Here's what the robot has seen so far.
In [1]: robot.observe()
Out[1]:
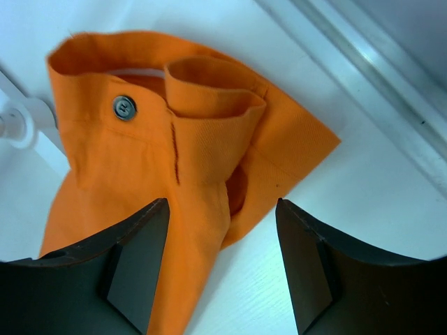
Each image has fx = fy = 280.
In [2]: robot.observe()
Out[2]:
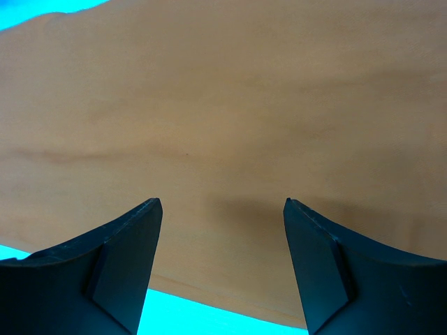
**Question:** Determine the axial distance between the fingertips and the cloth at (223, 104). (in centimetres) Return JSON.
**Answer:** {"value_cm": 9.0}

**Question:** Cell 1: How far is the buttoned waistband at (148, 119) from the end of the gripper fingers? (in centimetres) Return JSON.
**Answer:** {"value_cm": 10.8}

